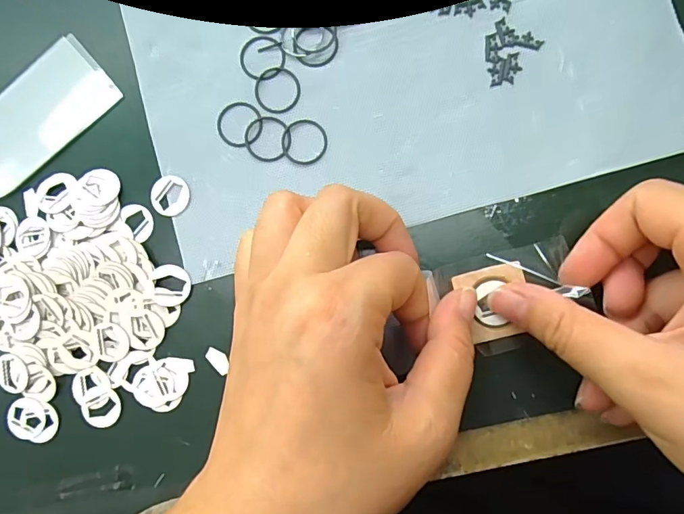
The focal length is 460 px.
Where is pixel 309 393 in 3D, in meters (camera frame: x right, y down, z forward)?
(-0.009, 0.040, 0.134)

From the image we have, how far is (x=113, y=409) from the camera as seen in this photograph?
0.666ft

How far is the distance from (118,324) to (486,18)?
212 millimetres

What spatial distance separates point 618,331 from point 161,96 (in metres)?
0.211

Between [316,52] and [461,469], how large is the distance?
0.193 metres

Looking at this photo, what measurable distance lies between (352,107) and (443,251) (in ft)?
0.249

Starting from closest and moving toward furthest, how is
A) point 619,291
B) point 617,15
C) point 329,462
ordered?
1. point 329,462
2. point 619,291
3. point 617,15

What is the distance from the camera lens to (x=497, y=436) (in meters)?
0.191

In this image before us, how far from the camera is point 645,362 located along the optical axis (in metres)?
0.143

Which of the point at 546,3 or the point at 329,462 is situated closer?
the point at 329,462

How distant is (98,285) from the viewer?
7.95 inches

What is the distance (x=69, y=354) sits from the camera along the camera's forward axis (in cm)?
20.3

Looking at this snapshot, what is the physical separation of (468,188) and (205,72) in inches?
5.12

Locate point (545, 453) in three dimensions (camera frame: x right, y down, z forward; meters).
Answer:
(0.084, 0.081, 0.190)

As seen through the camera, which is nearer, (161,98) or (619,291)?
(619,291)

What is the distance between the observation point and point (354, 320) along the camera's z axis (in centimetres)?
13.7

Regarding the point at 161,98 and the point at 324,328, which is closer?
the point at 324,328

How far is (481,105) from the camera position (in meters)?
0.201

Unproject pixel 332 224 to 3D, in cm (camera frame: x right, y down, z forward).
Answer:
(-0.3, -1.2, 16.3)

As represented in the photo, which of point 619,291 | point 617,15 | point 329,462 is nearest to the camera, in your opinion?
point 329,462

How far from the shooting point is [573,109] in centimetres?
19.6

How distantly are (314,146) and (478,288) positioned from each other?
0.310 ft

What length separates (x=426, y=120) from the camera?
0.665 feet
